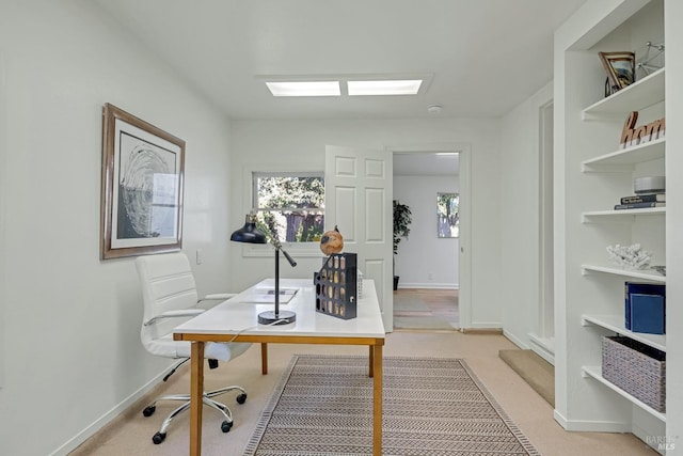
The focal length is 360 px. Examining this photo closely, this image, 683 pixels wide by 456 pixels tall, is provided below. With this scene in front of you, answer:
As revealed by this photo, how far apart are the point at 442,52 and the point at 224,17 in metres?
1.44

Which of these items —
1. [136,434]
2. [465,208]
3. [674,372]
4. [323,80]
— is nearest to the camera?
[674,372]

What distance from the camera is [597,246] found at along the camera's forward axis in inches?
79.4

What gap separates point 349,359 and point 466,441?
130 cm

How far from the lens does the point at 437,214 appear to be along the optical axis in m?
7.08

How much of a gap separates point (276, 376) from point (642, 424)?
2281 mm

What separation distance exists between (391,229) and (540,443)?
2.41m

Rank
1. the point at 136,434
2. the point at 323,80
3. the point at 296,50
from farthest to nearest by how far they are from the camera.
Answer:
the point at 323,80, the point at 296,50, the point at 136,434

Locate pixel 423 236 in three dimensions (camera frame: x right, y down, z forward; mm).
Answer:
(1610, 168, 7066)

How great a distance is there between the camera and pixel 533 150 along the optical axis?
324 cm

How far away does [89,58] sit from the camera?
6.27 feet

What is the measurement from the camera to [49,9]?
1.66m

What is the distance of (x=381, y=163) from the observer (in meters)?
3.93

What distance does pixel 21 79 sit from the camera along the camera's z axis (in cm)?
152

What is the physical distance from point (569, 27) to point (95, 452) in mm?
3425

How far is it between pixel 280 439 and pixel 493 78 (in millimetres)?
3004

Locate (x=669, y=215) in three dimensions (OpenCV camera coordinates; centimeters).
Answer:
(129, -5, 140)

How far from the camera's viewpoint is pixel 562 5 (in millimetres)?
1972

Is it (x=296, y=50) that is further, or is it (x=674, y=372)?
(x=296, y=50)

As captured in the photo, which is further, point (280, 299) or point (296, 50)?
point (296, 50)

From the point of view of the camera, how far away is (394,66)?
8.87 feet

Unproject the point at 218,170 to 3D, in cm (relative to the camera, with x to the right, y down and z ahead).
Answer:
(-127, -60, 371)

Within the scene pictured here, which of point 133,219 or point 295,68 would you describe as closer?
point 133,219
